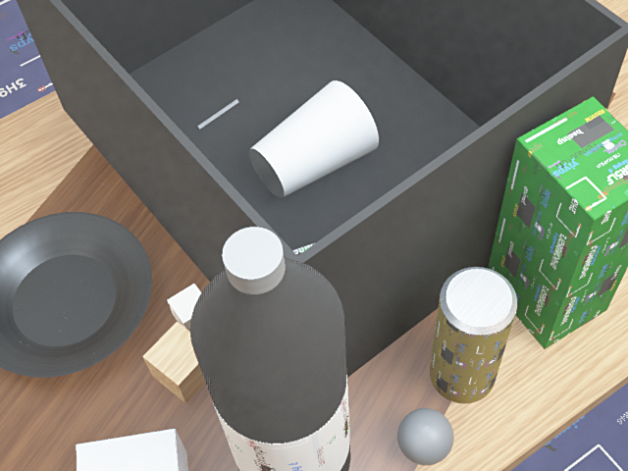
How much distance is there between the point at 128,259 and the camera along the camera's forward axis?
0.810 meters

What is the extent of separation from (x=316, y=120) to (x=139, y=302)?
21.8 centimetres

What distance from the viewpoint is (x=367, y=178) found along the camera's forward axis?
856 millimetres

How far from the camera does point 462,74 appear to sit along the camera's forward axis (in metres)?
0.852

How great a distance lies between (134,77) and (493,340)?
48.4 cm

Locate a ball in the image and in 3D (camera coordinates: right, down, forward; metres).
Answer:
(425, 437), at (0.082, 0.149, 0.684)

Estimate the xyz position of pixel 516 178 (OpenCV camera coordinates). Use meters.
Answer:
(0.144, -0.041, 0.658)

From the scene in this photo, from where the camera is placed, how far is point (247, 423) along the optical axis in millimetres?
547

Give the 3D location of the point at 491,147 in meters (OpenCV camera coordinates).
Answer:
(0.120, -0.059, 0.627)

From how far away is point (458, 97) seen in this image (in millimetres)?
882

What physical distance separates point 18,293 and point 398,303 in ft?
1.102

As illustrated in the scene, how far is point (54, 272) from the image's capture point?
0.818 meters

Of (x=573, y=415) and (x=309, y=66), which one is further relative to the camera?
(x=309, y=66)

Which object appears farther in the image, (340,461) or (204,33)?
(204,33)

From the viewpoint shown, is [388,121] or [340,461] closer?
[340,461]

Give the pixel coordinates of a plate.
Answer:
(69,292)

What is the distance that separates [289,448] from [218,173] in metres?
0.181

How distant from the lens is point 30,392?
763mm

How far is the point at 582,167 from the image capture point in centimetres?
61.4
